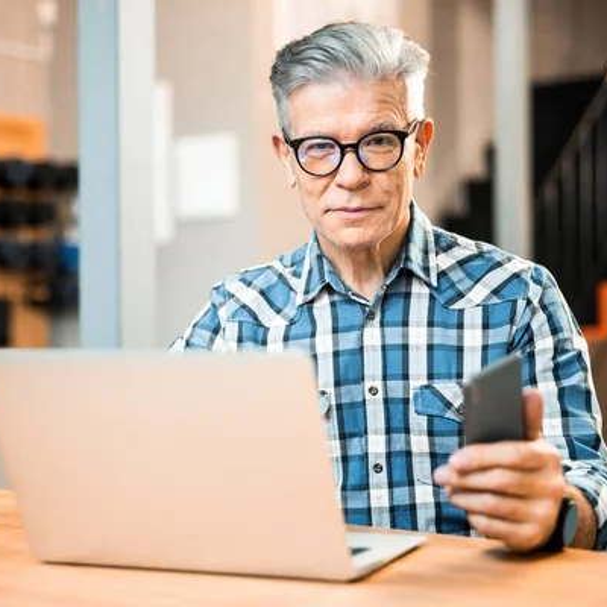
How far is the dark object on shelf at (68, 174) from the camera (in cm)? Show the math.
Edge pixels: (66, 163), (66, 189)
True size ≈ 14.3 cm
Apparent size = 189 - 163 = 26 px
Focal length ≈ 1150 px
Distance = focal length × true size / apparent size = 1150 × 14.3 / 26 = 632.5 cm
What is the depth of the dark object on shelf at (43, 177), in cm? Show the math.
Edge pixels: (28, 178), (55, 178)
True size ≈ 14.5 cm
Apparent size = 55 - 28 = 27 px
Distance = focal length × true size / apparent size = 1150 × 14.5 / 27 = 617.6 cm
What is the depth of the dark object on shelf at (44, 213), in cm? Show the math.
Edge pixels: (29, 213), (57, 213)
True size ≈ 14.7 cm
Apparent size = 57 - 29 = 28 px
Distance = focal length × true size / apparent size = 1150 × 14.7 / 28 = 603.8 cm
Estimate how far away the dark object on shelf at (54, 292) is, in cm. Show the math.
Edge pixels: (30, 302), (78, 302)
True size ≈ 26.0 cm
Apparent size = 78 - 30 = 48 px
Distance = focal length × true size / apparent size = 1150 × 26.0 / 48 = 622.9 cm
